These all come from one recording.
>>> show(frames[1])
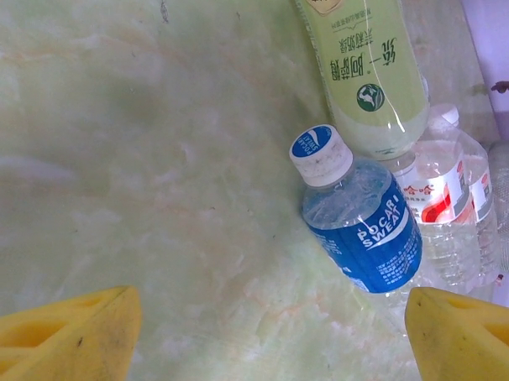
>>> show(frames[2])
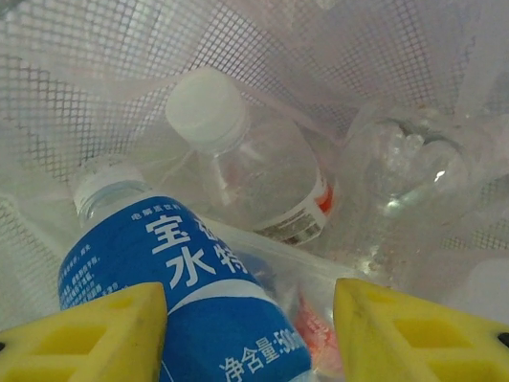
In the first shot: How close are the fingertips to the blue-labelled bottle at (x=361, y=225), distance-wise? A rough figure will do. 102 millimeters
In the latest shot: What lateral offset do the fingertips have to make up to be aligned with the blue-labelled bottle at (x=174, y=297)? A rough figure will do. 19 millimeters to the left
